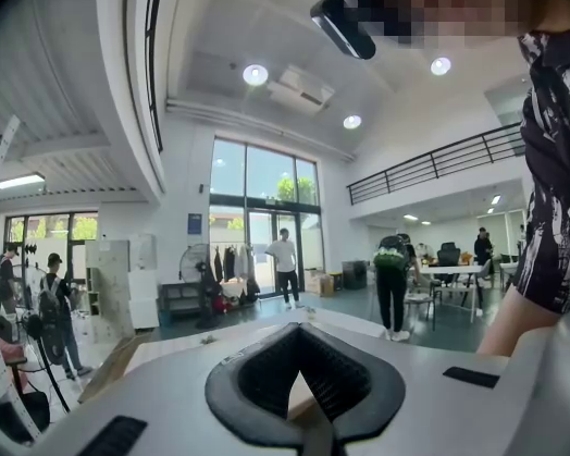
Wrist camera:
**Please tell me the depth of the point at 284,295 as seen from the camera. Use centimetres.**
380.7 centimetres

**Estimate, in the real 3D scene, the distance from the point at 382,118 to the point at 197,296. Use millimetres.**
8070 millimetres

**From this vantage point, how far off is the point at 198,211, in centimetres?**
376.9 centimetres

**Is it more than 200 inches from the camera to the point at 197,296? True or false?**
false

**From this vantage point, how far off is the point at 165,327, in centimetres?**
244.0 centimetres

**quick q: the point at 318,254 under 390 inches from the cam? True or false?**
true

